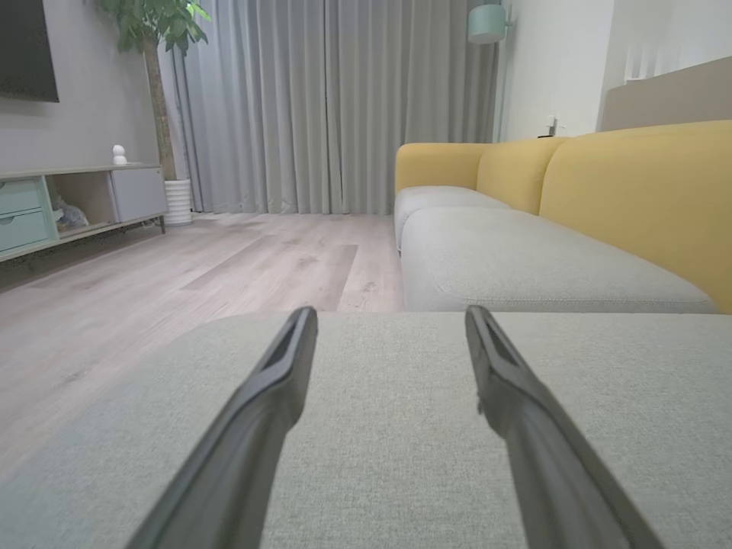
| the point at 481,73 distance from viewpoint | 3.51 m |
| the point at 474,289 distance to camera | 0.67 m |
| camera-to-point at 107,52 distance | 2.75 m |
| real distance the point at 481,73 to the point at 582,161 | 2.68 m |
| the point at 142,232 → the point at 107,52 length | 1.29 m |
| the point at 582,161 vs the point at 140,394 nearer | the point at 140,394 |
